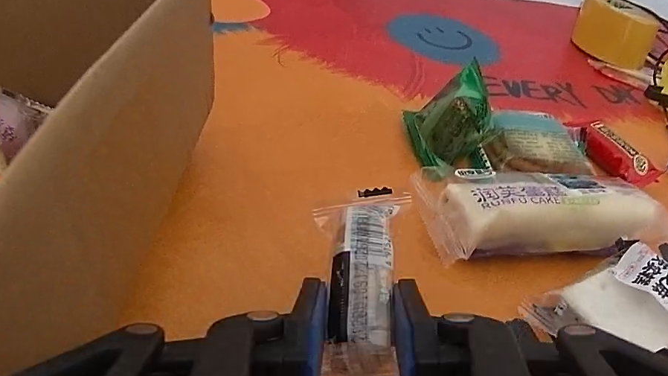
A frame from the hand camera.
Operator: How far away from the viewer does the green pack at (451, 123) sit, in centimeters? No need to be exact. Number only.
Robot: 29
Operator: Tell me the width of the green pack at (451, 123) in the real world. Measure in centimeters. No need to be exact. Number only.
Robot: 4
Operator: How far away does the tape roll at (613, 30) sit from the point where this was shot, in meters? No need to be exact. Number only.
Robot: 0.47
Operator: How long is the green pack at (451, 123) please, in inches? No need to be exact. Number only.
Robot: 2
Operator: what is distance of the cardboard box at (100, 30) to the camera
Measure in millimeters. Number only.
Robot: 237
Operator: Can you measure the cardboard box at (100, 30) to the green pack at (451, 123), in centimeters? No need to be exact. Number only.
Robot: 18
